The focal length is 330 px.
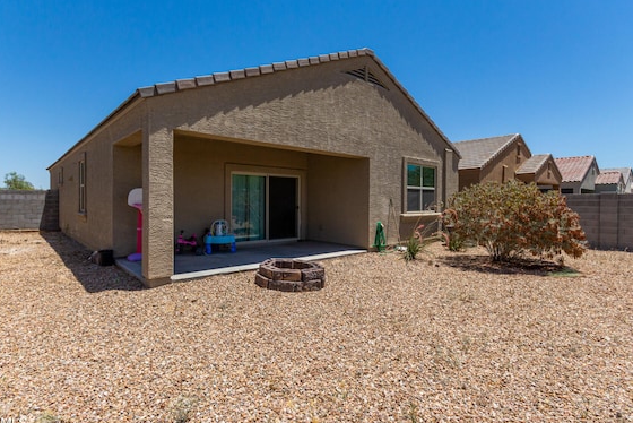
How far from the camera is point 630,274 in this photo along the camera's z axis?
26.5ft

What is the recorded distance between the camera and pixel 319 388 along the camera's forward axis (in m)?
3.07

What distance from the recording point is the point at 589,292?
649 cm

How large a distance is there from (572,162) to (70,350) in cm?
3353

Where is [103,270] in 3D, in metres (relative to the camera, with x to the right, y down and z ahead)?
(-4.83, 1.33, 7.43)

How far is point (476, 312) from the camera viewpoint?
524 centimetres

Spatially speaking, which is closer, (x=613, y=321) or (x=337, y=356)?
(x=337, y=356)

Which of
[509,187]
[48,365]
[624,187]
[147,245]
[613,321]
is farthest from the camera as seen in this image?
[624,187]

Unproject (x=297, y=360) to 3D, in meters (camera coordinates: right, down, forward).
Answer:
(-0.20, 1.59, 3.60)

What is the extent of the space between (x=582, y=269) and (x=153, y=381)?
987 centimetres

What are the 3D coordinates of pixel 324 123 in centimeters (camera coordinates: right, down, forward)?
(22, -235, 880)

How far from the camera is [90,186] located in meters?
9.89

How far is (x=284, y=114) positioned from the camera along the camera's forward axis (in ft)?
25.6

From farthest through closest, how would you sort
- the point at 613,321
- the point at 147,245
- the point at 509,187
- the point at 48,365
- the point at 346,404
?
1. the point at 509,187
2. the point at 147,245
3. the point at 613,321
4. the point at 48,365
5. the point at 346,404

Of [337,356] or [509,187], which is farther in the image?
[509,187]

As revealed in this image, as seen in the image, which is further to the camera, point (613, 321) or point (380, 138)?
point (380, 138)

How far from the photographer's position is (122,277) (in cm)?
683

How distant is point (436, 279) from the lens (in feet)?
23.9

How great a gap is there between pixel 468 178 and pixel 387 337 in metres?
14.5

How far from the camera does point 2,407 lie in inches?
105

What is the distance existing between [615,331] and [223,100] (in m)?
7.38

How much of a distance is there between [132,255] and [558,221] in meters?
10.2

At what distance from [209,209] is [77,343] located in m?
6.08
